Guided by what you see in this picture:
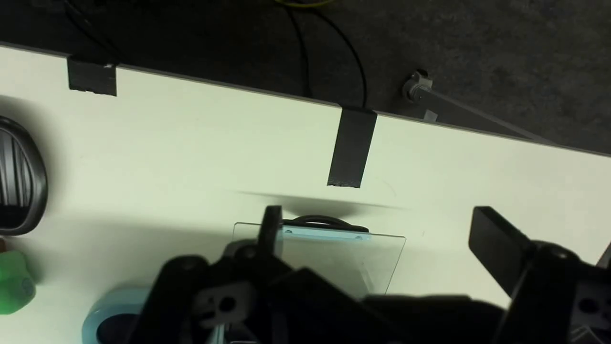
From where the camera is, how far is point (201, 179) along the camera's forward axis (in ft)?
1.558

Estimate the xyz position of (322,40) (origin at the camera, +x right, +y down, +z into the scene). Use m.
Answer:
(0.050, -0.418, 1.100)

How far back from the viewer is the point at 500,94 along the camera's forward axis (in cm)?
125.4

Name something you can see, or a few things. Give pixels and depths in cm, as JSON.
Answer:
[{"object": "door", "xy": [343, 260], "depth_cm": 57.2}]

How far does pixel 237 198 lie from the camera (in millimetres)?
495

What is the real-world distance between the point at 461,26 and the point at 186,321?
128.4 centimetres

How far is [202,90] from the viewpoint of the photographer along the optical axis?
42.4cm

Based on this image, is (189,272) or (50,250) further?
(50,250)

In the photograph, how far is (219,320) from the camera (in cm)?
11.6

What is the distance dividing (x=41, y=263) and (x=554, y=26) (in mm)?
1528

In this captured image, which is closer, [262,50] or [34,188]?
[34,188]

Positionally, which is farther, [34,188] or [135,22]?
[135,22]

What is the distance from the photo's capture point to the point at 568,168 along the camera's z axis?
0.559 meters

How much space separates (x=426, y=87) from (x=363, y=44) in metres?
0.243

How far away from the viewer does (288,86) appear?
1.143 m

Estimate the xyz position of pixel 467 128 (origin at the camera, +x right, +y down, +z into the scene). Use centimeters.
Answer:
(23.1, -6.4, 50.4)

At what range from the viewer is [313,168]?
489 mm

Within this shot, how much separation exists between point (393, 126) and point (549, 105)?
115.2 centimetres
